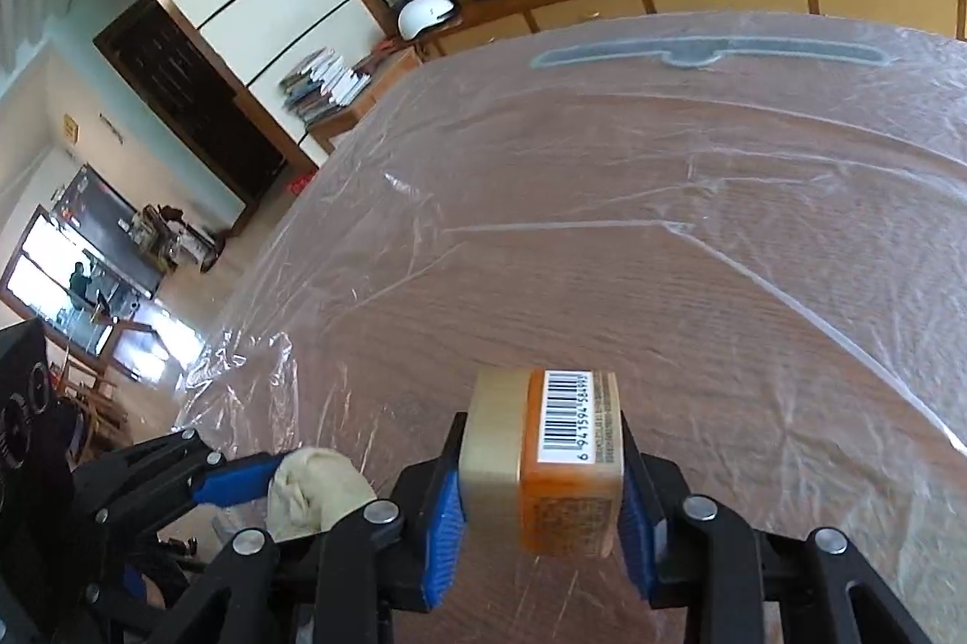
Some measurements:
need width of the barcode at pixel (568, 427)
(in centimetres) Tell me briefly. The true width of the barcode at pixel (568, 427) is 1.2 centimetres.
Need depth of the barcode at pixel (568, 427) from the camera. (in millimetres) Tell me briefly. From the viewpoint of this photo, the barcode at pixel (568, 427) is 104 millimetres away.
